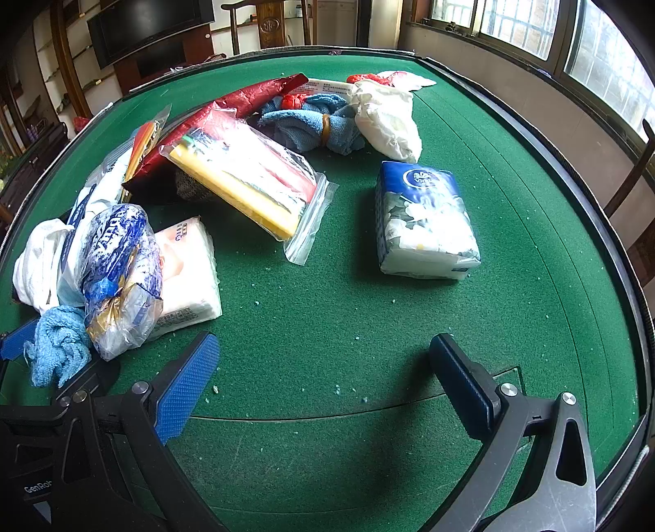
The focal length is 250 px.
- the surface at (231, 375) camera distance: 0.109 meters
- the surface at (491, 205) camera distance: 0.171 meters
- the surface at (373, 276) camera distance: 0.139 meters
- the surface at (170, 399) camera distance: 0.066 meters
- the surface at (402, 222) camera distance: 0.122 meters
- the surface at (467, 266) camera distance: 0.119 meters
